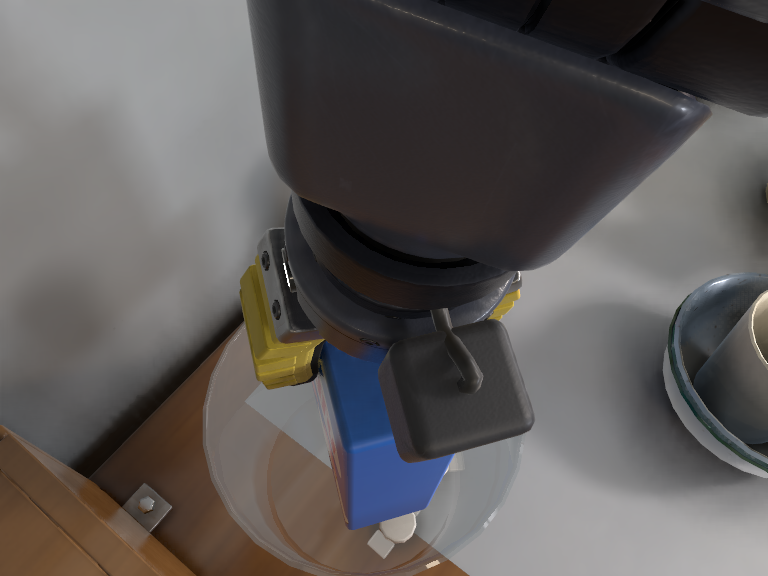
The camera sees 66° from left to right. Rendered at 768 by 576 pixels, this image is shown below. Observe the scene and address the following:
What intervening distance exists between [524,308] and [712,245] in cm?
17.0

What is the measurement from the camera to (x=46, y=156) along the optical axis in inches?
9.38

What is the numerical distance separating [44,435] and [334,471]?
7.27 inches

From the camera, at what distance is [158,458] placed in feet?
1.204

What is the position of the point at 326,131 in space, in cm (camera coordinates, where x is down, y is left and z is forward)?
(-1.6, 0.6, 6.0)

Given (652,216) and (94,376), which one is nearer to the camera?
(94,376)

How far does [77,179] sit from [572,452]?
320 mm

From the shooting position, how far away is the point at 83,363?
326mm

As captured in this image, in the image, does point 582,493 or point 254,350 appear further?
point 582,493

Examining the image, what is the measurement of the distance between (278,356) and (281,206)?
10.82 inches

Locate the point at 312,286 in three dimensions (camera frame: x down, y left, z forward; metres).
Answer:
(0.000, 0.014, 0.116)

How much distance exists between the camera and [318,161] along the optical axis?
66 millimetres

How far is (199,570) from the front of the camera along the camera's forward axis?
1.099 ft

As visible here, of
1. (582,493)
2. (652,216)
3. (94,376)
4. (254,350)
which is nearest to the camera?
(254,350)

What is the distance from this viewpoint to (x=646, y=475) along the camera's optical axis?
0.372 m

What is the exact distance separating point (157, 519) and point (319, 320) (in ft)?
0.928

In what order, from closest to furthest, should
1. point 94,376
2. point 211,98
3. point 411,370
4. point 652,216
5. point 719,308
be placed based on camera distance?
point 411,370 < point 211,98 < point 94,376 < point 719,308 < point 652,216

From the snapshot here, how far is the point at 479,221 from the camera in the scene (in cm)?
6.7

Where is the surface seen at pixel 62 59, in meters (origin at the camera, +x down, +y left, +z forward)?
(-0.086, 0.121, 0.222)

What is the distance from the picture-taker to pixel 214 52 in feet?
0.932

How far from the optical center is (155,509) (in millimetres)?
348

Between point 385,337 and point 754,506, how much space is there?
14.21 inches

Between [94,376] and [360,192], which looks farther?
[94,376]
